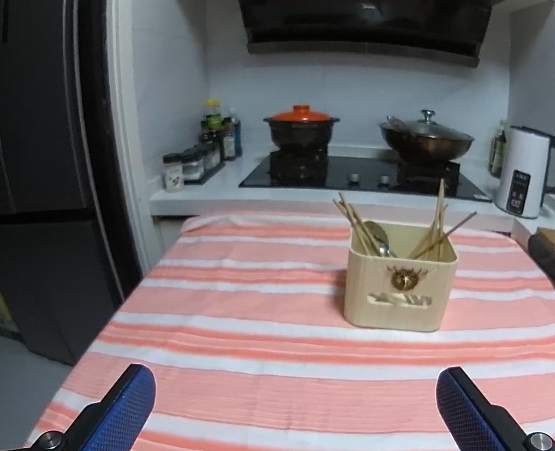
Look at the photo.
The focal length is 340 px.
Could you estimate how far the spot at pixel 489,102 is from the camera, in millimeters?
Approximately 1136 millimeters
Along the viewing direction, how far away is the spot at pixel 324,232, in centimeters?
Approximately 78.9 centimeters
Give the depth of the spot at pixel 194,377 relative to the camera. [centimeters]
Approximately 40.7 centimeters
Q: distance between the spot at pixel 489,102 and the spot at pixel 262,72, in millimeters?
Approximately 945 millimeters
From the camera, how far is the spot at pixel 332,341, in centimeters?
Approximately 46.2 centimeters
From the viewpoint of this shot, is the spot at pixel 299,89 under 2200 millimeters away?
Yes
